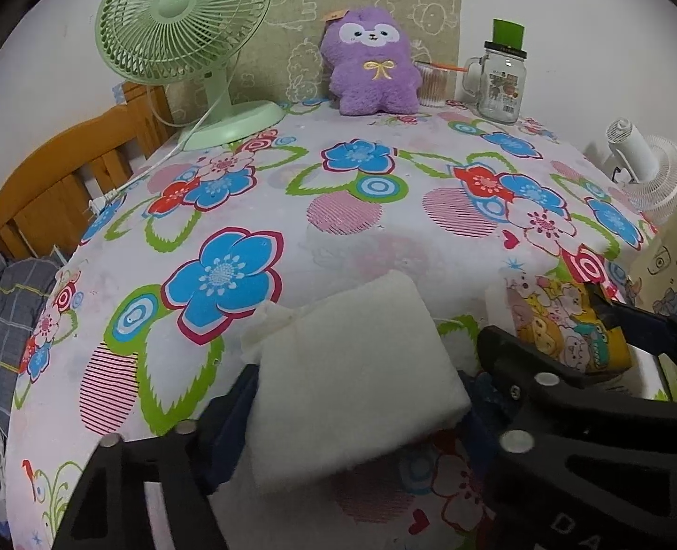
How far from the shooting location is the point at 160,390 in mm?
121

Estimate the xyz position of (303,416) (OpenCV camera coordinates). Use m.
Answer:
(-0.012, 0.047, 0.089)

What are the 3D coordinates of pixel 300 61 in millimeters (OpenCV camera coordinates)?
(-74, -388, 417)

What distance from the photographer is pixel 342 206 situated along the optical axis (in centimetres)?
21.1

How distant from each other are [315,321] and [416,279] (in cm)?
7.3

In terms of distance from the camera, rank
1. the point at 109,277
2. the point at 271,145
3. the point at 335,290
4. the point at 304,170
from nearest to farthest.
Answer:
1. the point at 335,290
2. the point at 109,277
3. the point at 304,170
4. the point at 271,145

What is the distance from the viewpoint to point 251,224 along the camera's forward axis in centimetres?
20.5

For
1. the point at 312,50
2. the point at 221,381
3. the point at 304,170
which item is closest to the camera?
the point at 221,381

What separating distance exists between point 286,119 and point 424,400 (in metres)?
0.429

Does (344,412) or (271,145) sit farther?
(271,145)

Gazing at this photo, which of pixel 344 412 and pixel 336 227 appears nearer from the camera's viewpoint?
pixel 344 412

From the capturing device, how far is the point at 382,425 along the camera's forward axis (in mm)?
82

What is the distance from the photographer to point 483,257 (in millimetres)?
168

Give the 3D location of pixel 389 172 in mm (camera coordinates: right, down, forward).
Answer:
(45, -93, 245)

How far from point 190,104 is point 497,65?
54.8 cm

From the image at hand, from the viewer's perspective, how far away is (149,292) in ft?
0.547

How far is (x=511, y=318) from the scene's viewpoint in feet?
0.386

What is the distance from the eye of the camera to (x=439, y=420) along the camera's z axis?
7.9 centimetres

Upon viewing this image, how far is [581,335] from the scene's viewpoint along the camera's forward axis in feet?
0.326

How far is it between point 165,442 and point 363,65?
0.447 metres

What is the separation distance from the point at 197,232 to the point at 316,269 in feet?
0.358

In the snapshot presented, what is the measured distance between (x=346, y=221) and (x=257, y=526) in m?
0.185

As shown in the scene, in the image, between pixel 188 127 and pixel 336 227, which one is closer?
pixel 336 227
